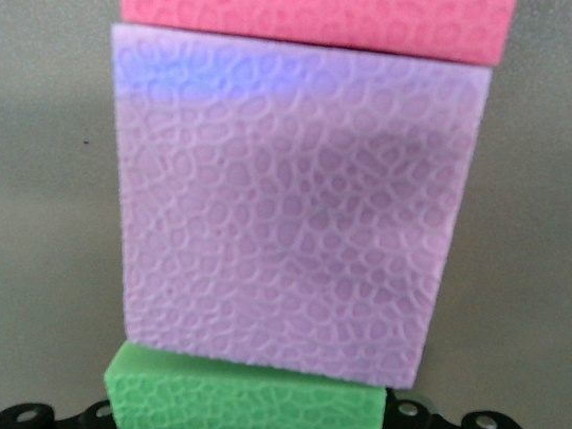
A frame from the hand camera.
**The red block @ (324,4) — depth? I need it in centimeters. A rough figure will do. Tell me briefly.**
About 6cm from the camera.

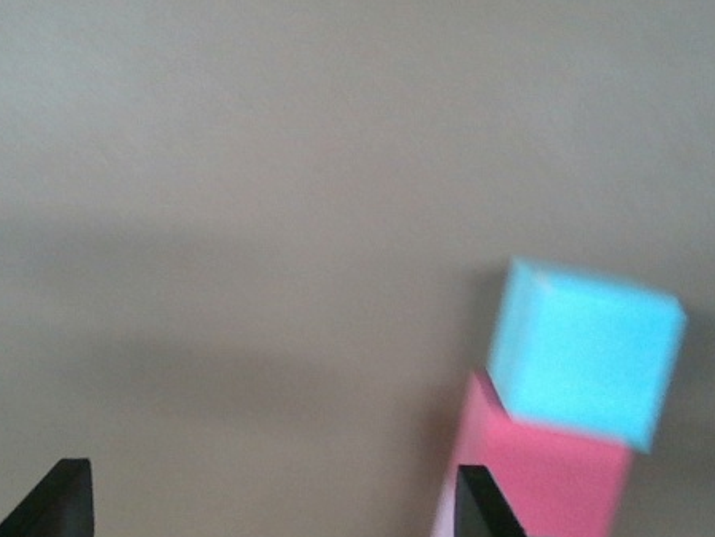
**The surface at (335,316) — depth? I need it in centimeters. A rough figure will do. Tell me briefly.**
About 33cm from the camera.

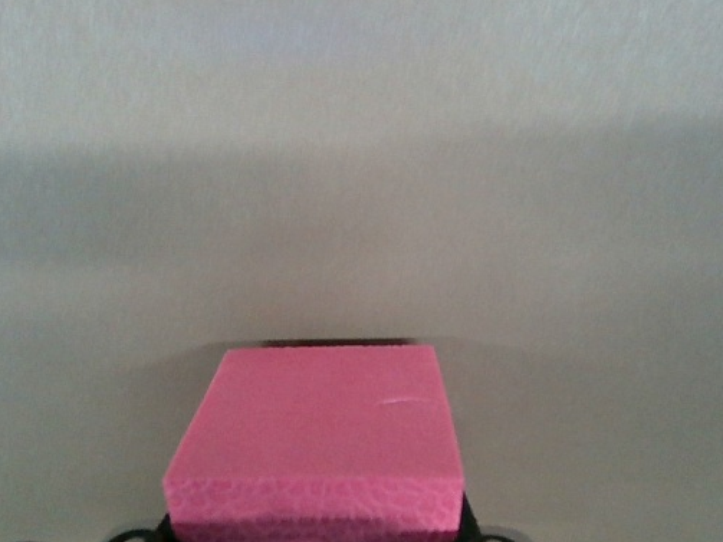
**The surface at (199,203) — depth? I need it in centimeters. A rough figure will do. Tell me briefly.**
About 16cm from the camera.

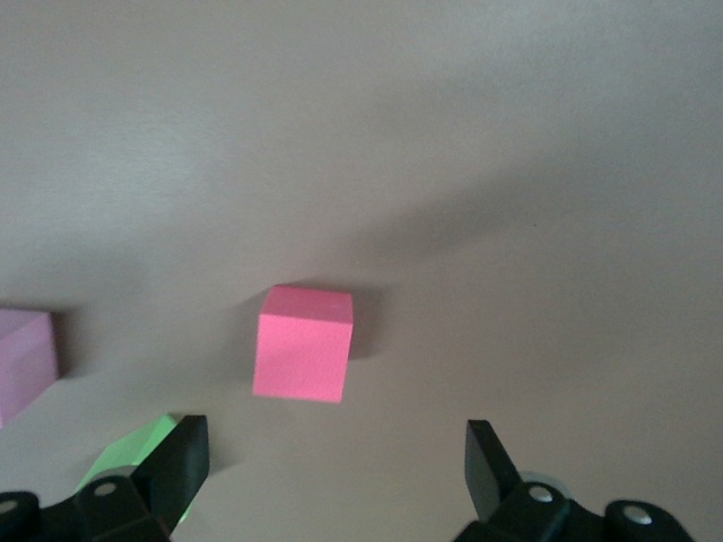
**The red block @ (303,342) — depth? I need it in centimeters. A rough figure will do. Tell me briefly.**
About 29cm from the camera.

